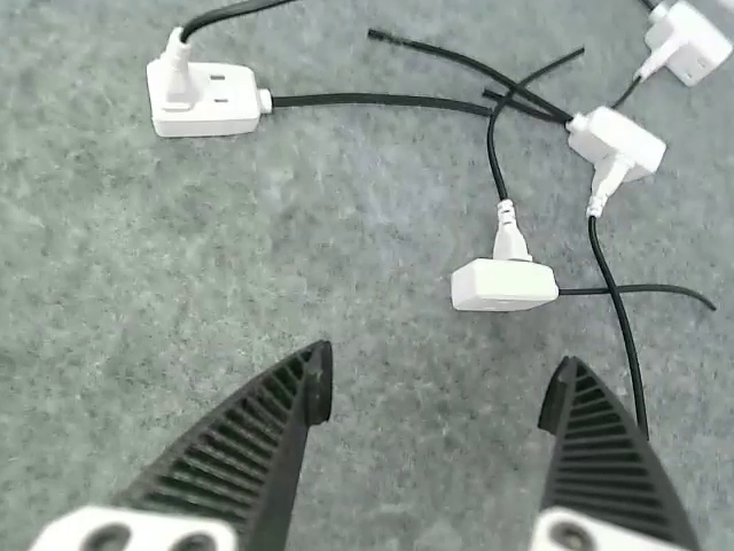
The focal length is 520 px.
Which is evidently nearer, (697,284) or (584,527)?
(584,527)

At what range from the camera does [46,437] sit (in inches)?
8.42

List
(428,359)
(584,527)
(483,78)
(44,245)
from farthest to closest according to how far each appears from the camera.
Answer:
(483,78)
(428,359)
(44,245)
(584,527)

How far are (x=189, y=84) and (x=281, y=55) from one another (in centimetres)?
6.7

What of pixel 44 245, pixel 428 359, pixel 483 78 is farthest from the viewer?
pixel 483 78

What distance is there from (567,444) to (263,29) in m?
0.270

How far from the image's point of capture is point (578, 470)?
0.091m

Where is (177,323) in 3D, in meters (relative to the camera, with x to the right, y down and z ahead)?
(-0.092, 0.022, 0.239)

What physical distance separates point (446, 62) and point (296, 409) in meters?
0.269

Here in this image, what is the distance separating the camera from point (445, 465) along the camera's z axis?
261mm

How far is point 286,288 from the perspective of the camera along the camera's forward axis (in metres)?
0.257

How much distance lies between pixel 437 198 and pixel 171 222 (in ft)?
0.465

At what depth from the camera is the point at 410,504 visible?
0.825 feet

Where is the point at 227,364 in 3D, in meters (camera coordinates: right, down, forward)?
(-0.070, 0.041, 0.241)

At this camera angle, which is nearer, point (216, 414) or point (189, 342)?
point (216, 414)

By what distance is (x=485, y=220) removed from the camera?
30.0cm

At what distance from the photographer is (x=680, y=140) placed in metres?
0.360

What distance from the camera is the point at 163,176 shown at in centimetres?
25.2

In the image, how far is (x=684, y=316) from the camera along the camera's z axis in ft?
1.069

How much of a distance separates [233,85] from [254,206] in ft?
0.191

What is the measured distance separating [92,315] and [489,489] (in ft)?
0.679

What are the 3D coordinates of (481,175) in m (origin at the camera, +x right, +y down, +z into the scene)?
(0.061, -0.060, 0.306)

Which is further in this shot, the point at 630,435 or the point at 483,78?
the point at 483,78
